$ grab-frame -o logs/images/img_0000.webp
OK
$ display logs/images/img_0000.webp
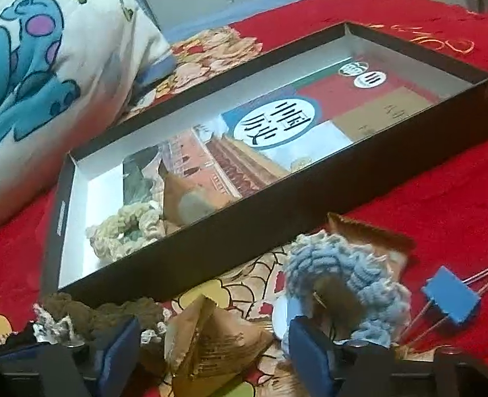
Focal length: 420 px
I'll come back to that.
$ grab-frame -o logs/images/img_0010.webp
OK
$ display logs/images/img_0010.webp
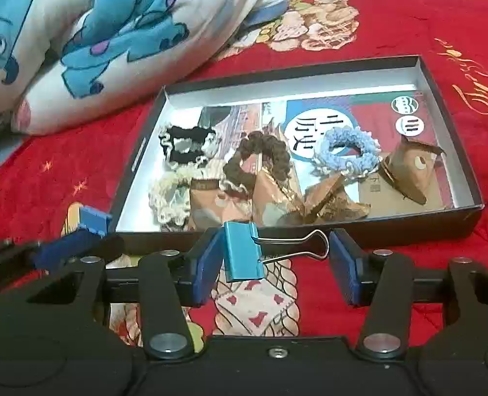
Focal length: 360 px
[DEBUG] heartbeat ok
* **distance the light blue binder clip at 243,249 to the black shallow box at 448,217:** 18.2 cm
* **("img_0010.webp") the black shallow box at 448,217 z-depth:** 23.9 cm
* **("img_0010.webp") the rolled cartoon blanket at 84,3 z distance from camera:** 43.5 cm
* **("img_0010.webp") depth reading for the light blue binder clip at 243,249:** 13.8 cm
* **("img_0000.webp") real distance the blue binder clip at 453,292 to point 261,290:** 10.2 cm
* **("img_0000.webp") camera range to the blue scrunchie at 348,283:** 14.3 cm
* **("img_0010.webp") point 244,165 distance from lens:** 34.9 cm
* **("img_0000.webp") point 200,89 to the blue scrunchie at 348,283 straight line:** 30.7 cm
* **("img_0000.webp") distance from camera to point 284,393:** 17.0 cm
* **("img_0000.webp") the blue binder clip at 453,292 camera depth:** 16.3 cm
